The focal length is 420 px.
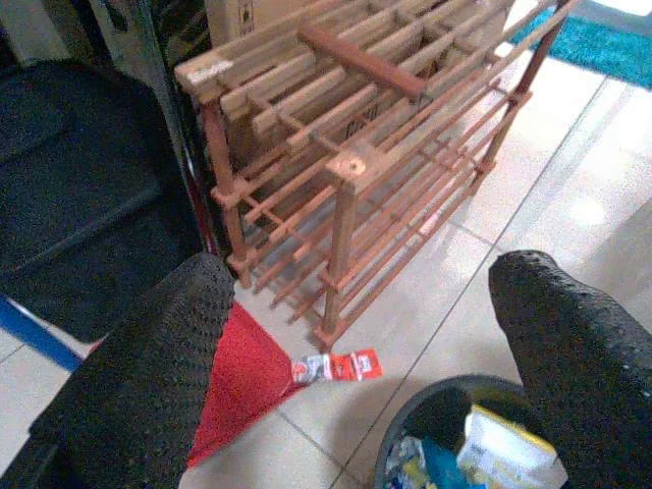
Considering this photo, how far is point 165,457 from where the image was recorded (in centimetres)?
6.8

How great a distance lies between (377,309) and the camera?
0.802 meters

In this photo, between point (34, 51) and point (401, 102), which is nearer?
point (401, 102)

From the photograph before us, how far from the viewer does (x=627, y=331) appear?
0.064m

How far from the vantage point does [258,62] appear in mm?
466

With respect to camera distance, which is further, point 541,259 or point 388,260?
point 388,260

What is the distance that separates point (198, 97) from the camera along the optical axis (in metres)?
0.441

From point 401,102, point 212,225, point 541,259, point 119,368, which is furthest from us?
point 212,225

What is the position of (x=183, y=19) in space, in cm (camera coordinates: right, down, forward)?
(-15.3, -23.6, 43.1)

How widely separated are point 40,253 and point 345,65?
0.483 meters

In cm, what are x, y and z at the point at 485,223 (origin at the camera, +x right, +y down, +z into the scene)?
(35.0, -4.9, 93.7)

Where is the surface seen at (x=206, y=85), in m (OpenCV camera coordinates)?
(-0.130, -0.168, 0.432)

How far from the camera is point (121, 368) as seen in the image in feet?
0.204

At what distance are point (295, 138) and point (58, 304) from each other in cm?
49.7

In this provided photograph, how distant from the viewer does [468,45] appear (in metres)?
0.509

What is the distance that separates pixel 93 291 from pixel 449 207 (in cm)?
72.3

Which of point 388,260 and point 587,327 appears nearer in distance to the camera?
point 587,327

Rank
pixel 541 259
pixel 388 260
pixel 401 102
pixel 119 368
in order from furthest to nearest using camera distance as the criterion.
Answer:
1. pixel 388 260
2. pixel 401 102
3. pixel 541 259
4. pixel 119 368

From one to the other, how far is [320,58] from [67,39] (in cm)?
73.2

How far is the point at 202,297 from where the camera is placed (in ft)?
0.278

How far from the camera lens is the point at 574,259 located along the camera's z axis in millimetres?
896

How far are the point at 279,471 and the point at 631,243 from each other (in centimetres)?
88.1

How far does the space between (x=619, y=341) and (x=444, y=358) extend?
2.423 ft
